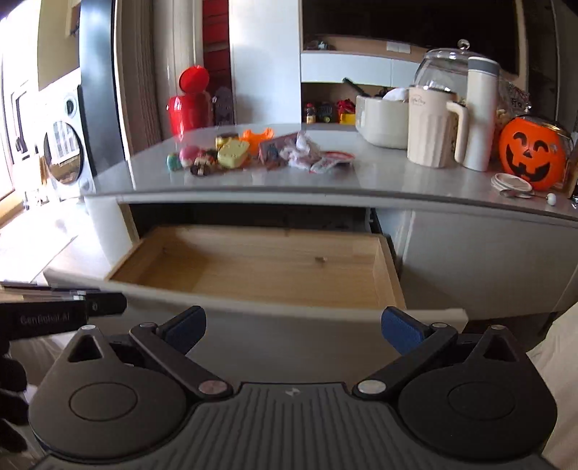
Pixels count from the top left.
viewer distance to the white wall located at (x=263, y=61): 1.423 metres
the white wall located at (x=263, y=61)–the spot at pixel (x=470, y=195) distance: 1.621 metres
the spot at pixel (x=188, y=86) depth (from camera): 1.358 metres
less depth (the spot at pixel (x=134, y=243) vs the spot at pixel (x=471, y=200)): the spot at pixel (x=471, y=200)
distance from camera to the spot at pixel (x=470, y=195): 0.315 metres
